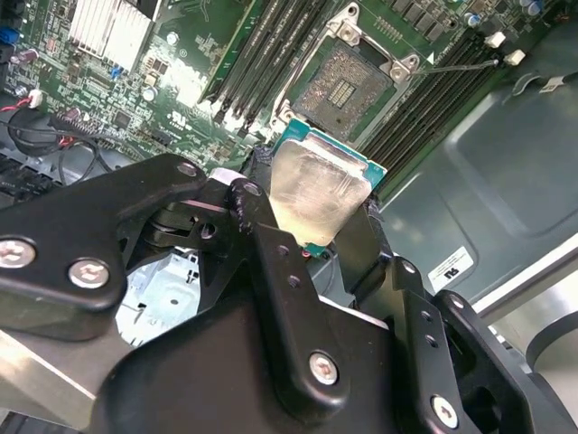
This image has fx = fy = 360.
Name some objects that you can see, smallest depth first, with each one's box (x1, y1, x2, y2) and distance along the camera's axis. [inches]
green motherboard: [6, 0, 551, 170], 9.1 in
silver metal bracket: [326, 2, 359, 37], 9.3 in
black memory slot: [217, 0, 284, 112], 9.3 in
silver heat sink: [69, 0, 152, 71], 9.4 in
silver metal bracket: [337, 22, 362, 46], 9.5 in
black memory slot: [243, 0, 327, 130], 9.5 in
silver metal bracket: [388, 54, 420, 83], 9.9 in
metal CPU socket: [292, 41, 393, 141], 10.3 in
black memory slot: [234, 0, 308, 117], 10.4 in
black memory slot: [364, 33, 477, 156], 10.4 in
silver metal bracket: [279, 99, 295, 124], 10.6 in

